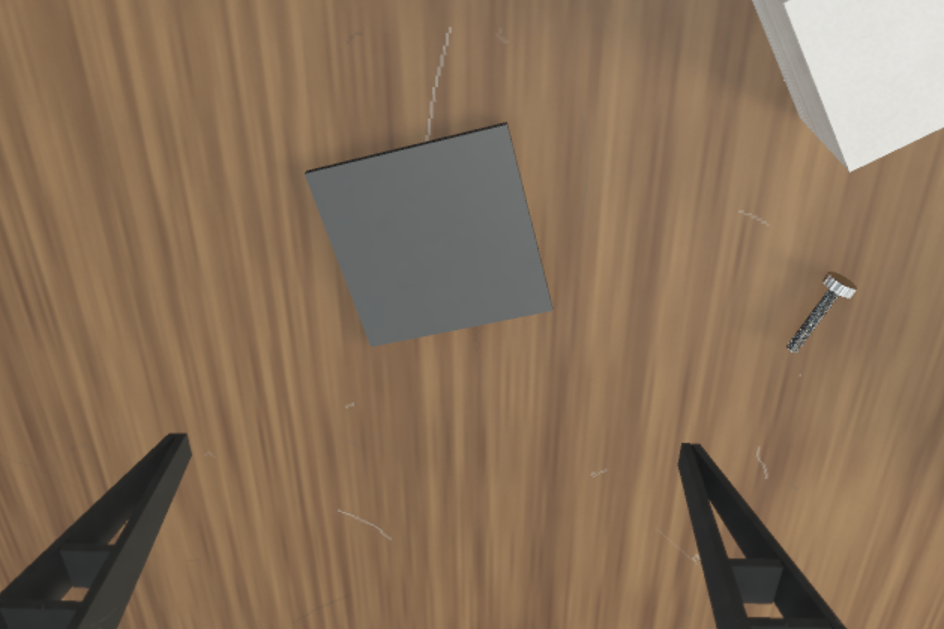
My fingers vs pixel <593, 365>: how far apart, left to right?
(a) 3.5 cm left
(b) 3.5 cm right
b
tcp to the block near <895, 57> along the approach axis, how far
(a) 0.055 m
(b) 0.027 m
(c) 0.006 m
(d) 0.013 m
b
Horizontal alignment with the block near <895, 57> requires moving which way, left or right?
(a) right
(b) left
a
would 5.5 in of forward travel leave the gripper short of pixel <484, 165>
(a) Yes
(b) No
b
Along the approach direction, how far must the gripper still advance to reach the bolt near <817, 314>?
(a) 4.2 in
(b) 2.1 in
b
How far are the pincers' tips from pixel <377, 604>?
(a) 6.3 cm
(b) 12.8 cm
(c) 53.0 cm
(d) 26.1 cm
b
